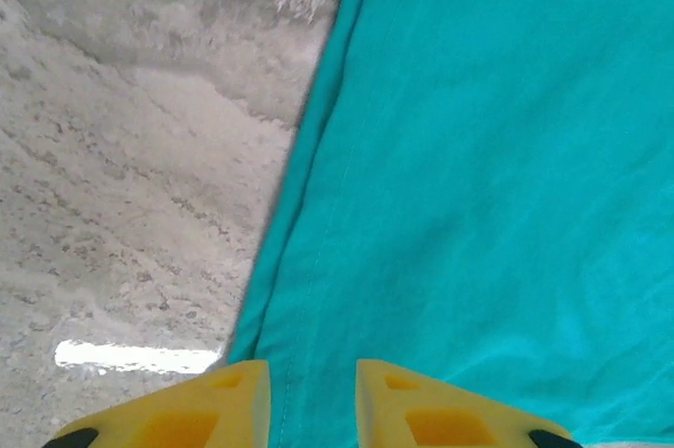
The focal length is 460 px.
To line up with the soft teal cloth t-shirt at (470,235), the gripper must shift right.
In the gripper's forward direction, the gap from the tips to the soft teal cloth t-shirt at (470,235) measures 7 cm.
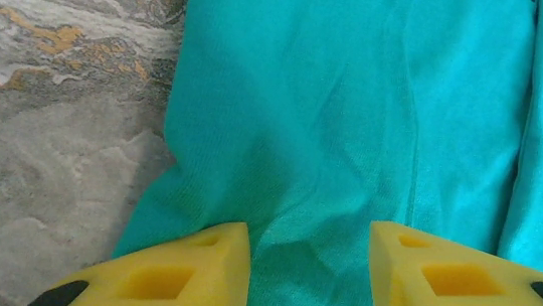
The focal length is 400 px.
To line up with the teal cloth at (382,66), the gripper must shift right.
In the gripper's forward direction, the gap from the tips to the teal cloth at (382,66) measures 4 cm.
